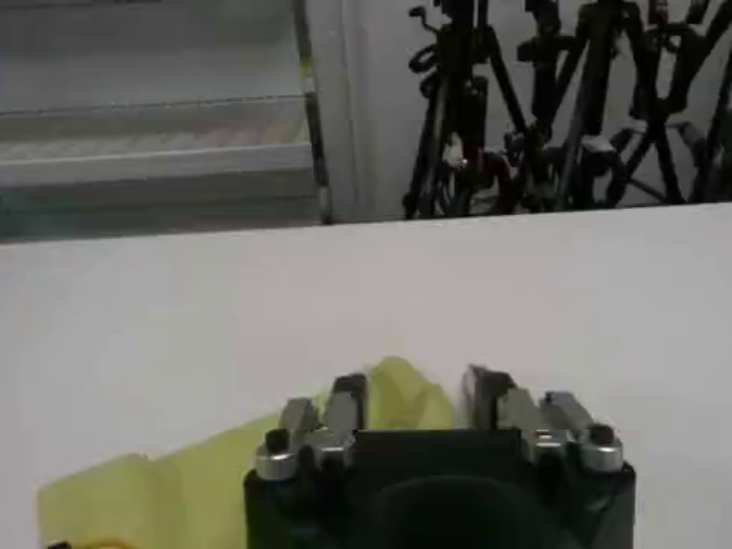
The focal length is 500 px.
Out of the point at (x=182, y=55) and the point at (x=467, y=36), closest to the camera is the point at (x=467, y=36).
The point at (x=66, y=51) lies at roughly 113.0 centimeters from the camera.
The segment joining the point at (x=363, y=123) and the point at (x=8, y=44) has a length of 77.7 centimeters.
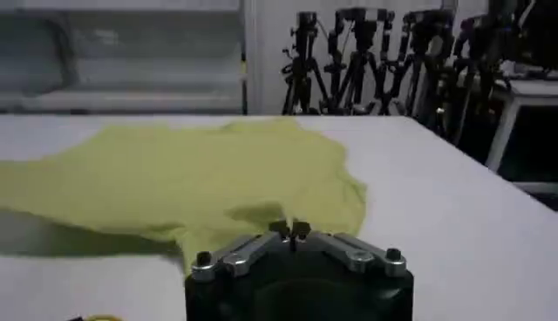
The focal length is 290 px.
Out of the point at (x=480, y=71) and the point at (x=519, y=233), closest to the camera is the point at (x=519, y=233).
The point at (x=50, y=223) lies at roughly 34.2 centimeters from the camera.
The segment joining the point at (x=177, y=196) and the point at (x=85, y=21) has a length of 149.2 centimeters.
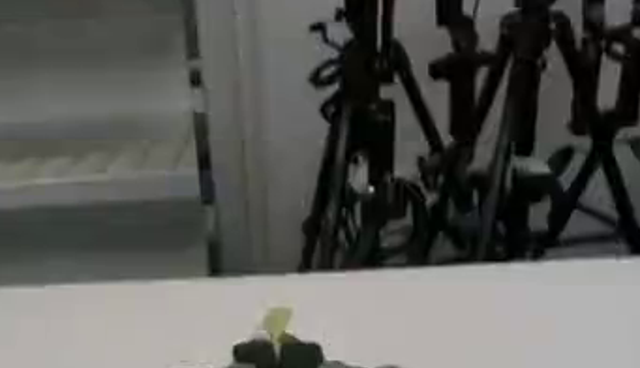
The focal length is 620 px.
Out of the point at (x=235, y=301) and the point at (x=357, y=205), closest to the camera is the point at (x=235, y=301).
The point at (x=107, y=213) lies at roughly 125.8 centimeters from the camera.
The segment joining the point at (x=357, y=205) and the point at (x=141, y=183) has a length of 33.8 centimeters.
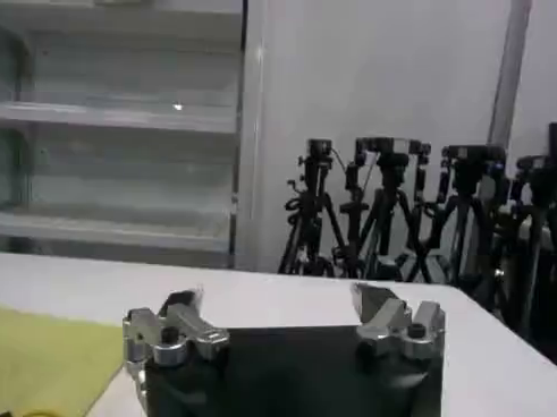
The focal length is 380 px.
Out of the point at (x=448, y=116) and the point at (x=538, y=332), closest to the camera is the point at (x=538, y=332).
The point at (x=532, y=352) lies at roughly 48.3 centimeters from the camera.
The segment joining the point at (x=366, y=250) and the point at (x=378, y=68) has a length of 83.7 centimeters.
